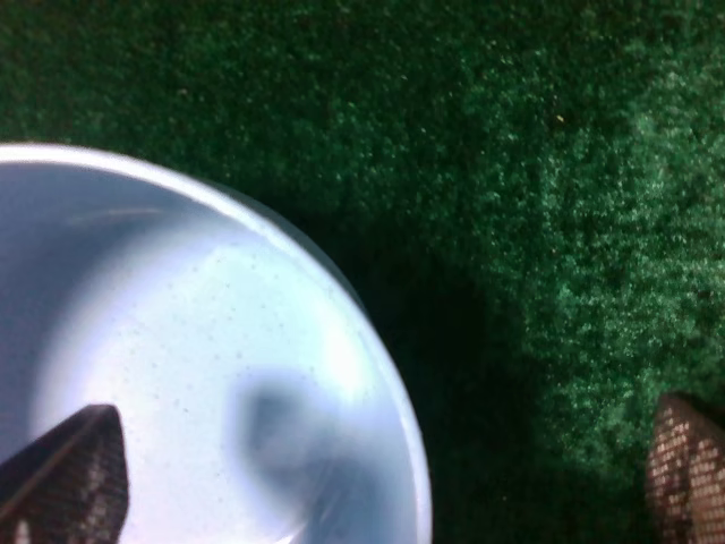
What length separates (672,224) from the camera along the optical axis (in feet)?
0.523

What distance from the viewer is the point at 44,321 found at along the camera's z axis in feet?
0.505

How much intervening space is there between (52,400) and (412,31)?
11.6 centimetres

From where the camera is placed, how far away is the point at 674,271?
6.34 inches

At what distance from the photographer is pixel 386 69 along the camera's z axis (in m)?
0.152

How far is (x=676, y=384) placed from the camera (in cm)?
16.6

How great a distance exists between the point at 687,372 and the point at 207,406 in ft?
0.371

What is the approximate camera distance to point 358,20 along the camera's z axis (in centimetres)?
15.1

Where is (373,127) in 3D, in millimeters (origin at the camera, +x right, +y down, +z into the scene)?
(2, -32, 154)

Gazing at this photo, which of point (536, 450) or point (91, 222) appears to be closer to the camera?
point (91, 222)

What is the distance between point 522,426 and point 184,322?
8.3cm

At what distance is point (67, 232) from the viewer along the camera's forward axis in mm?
144

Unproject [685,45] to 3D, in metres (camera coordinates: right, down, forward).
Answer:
(0.071, -0.050, 0.153)

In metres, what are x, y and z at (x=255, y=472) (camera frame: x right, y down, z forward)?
(-0.026, 0.047, 0.164)

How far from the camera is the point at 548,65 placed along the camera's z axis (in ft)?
0.502

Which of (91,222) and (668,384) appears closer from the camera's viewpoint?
(91,222)

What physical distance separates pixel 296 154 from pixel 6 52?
6.5 centimetres

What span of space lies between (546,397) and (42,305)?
0.383ft

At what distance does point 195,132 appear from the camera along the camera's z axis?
0.153m

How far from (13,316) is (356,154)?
82 mm

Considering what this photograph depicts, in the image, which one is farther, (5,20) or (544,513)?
(544,513)
